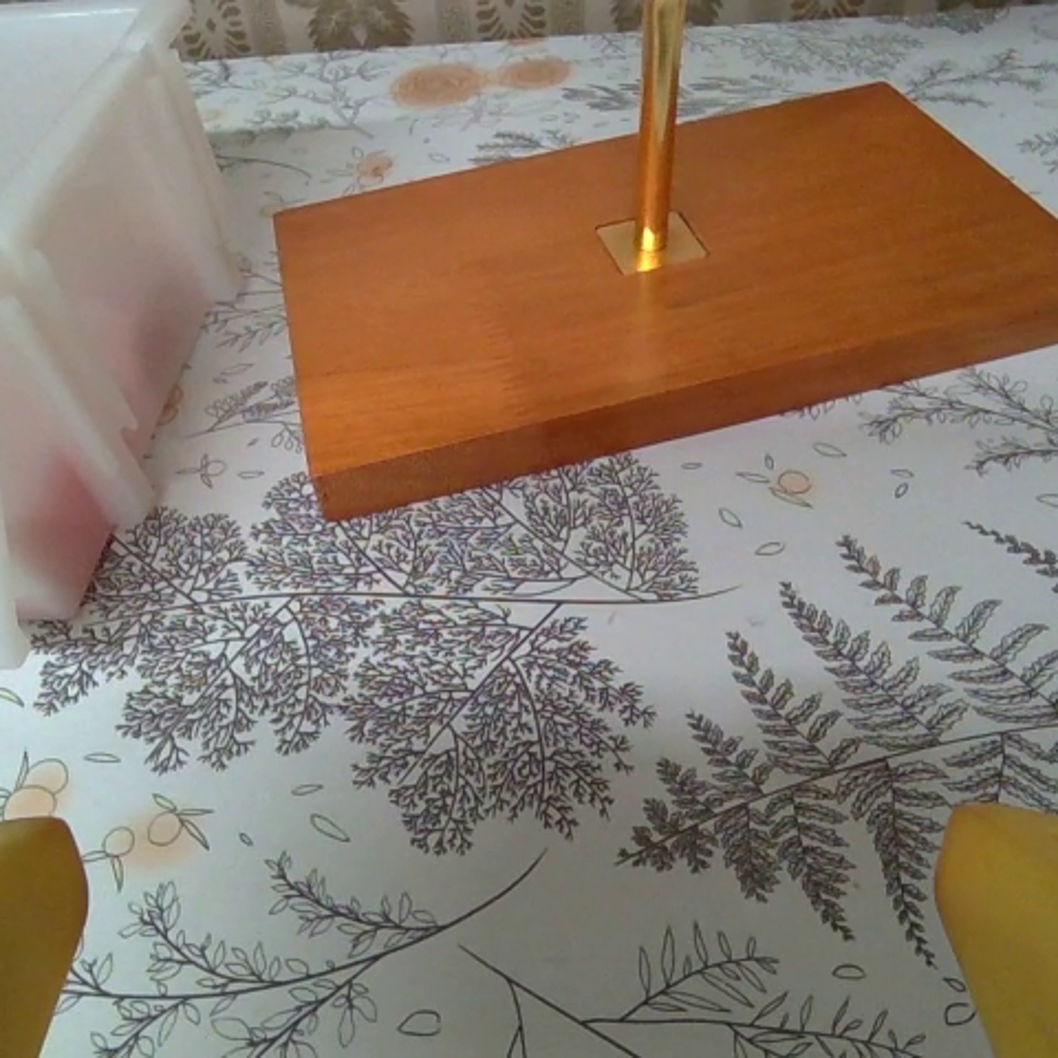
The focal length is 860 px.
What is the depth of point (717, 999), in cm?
14.1
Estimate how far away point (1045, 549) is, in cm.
18.9
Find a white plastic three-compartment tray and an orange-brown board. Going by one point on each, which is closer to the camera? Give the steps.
White plastic three-compartment tray: at (49, 197), depth ≈ 17.4 cm
Orange-brown board: at (477, 347), depth ≈ 22.3 cm
Depths: 17.4 < 22.3
Closer: white plastic three-compartment tray
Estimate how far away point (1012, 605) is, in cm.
18.2
